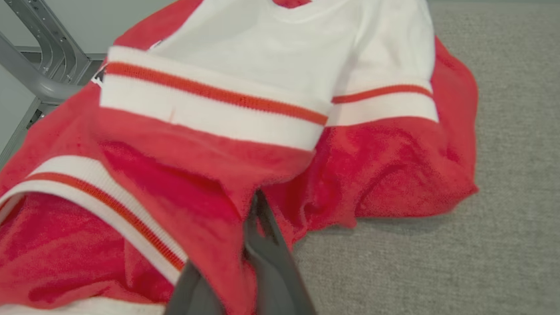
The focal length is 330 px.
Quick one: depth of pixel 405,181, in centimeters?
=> 12.7 cm
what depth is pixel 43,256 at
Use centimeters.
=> 9.9 cm
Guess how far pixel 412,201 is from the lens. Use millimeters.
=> 128 mm
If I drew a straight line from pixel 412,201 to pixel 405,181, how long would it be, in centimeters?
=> 0.8 cm
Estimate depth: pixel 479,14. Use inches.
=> 8.9 in
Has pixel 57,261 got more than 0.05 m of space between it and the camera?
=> yes
